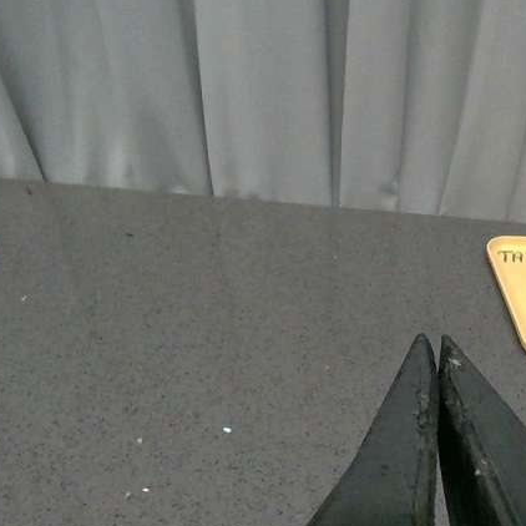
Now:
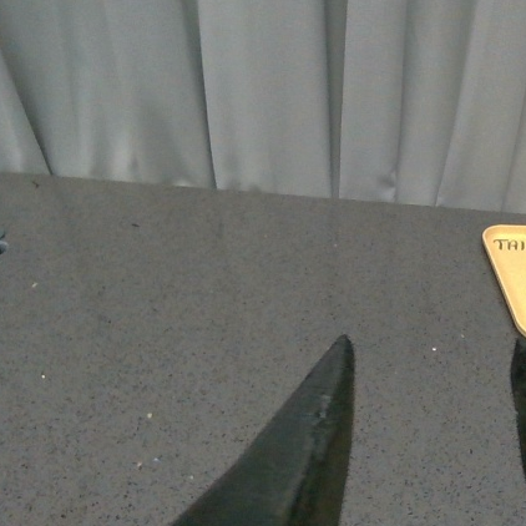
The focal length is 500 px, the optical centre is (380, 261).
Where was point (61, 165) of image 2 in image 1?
[55, 171]
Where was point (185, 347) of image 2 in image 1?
[178, 365]
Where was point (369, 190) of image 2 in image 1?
[370, 198]
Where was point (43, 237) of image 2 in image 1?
[34, 247]
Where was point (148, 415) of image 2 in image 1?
[139, 440]
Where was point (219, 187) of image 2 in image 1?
[217, 195]
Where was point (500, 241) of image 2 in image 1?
[505, 252]
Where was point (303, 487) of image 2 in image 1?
on the gripper
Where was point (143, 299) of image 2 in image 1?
[136, 314]
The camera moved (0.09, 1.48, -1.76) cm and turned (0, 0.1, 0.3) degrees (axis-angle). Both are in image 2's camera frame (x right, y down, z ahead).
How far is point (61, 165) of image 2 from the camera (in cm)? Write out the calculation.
In image 1: (55, 171)
Lens distortion: small
With the camera's turn undone = (55, 171) rotated by (0, -0.1, -0.3) degrees = (53, 173)
Disparity in x = 53 - 61 = -8 px, too small to triangulate
Depth ≈ 75.9 cm
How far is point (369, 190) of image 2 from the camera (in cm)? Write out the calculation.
In image 1: (370, 198)
Lens distortion: small
With the camera's turn undone = (370, 198) rotated by (0, -0.1, -0.3) degrees = (369, 198)
Disparity in y = 198 - 190 = 8 px, too small to triangulate
Depth ≈ 73.0 cm
